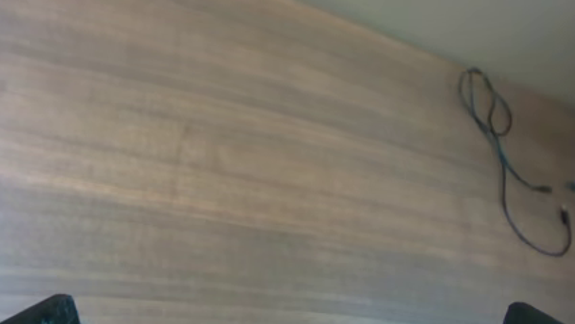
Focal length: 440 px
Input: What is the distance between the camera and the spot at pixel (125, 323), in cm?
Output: 33.8 centimeters.
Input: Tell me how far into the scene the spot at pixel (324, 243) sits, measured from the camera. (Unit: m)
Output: 0.455 meters.
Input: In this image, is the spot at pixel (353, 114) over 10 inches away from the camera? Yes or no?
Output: Yes.
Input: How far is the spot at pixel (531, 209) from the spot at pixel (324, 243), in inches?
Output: 14.9 inches.
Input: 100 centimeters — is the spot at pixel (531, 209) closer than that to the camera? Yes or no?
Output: Yes.
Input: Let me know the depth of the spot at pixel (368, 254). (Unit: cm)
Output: 47.4 centimeters.
